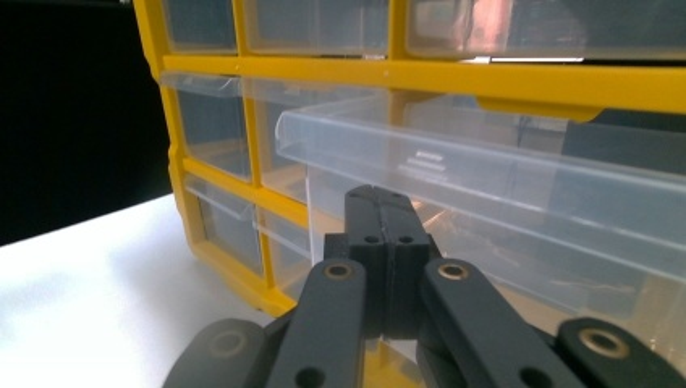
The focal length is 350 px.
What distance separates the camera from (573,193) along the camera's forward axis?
76 mm

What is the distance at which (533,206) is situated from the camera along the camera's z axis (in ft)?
0.271

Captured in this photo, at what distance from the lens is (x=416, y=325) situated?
8.6 cm

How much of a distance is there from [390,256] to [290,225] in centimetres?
16.8

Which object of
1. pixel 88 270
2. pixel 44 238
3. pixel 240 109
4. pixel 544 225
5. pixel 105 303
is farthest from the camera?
pixel 44 238

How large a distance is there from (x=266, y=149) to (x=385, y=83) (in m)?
0.122

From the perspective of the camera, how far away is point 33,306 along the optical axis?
32.9 cm

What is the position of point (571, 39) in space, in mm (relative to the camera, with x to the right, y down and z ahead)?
(74, -50, 113)

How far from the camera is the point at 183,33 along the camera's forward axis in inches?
11.31

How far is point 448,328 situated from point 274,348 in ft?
0.102

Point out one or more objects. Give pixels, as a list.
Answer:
- pulled-out clear drawer (486, 186)

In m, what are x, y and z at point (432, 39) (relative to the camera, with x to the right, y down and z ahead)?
(0.037, -0.063, 0.144)

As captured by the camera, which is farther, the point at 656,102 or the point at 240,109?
the point at 240,109

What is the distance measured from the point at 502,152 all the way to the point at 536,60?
61 mm

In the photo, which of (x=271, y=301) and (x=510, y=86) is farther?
(x=271, y=301)

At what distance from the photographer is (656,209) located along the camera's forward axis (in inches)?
2.69

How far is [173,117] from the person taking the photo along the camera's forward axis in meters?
0.334

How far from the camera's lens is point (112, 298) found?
13.33 inches
